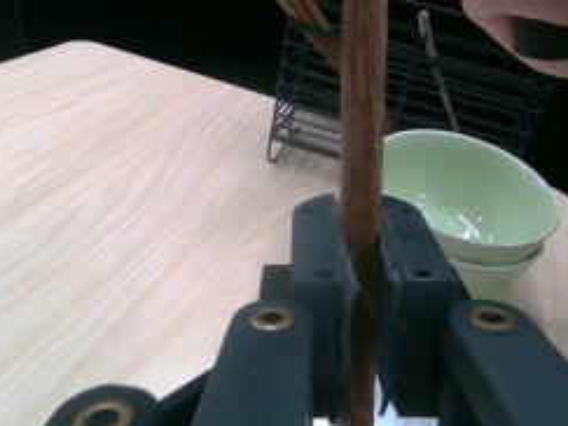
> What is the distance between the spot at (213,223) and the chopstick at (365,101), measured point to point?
30.0cm
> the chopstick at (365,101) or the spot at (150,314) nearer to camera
the chopstick at (365,101)
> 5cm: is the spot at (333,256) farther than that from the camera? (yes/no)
yes
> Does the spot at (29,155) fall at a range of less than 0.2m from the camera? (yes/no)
no
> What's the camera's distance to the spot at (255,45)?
117.7cm
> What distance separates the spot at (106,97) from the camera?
51.4cm
